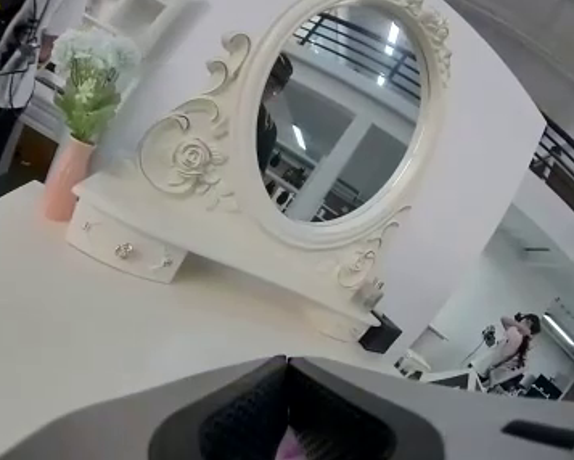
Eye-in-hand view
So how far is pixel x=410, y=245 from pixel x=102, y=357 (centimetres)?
79.2
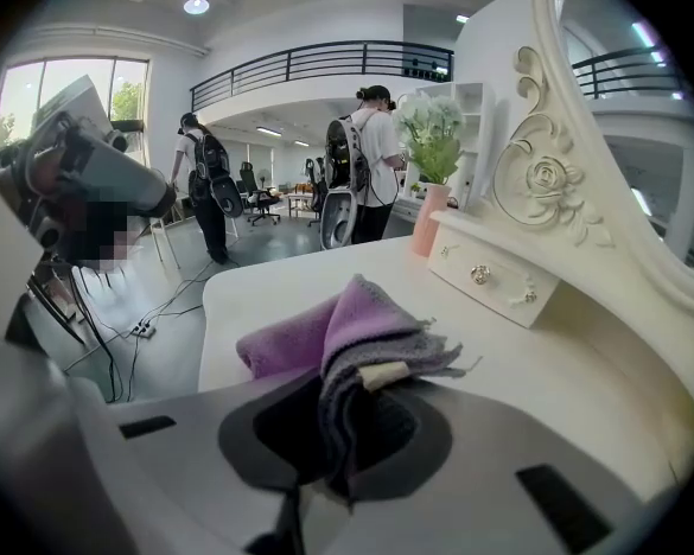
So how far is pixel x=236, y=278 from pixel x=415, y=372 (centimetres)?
22.9
